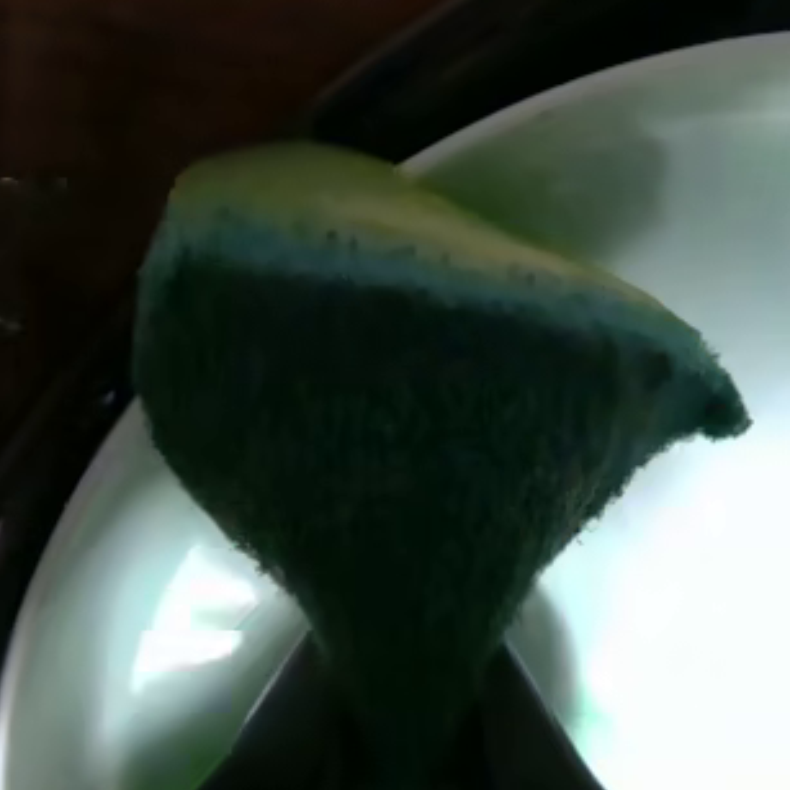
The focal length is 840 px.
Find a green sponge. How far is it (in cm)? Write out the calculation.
Position in the image: (415, 387)
Edges: (142, 270), (534, 575)
Apparent size = sqrt((534 - 142)**2 + (575 - 270)**2) = 497 px
Real size ~ 4.4 cm
Depth = focal length * real size / apparent size = 840 * 4.4 / 497 = 7.4 cm
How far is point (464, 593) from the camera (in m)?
0.073
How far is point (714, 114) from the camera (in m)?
0.097
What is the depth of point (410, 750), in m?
0.074
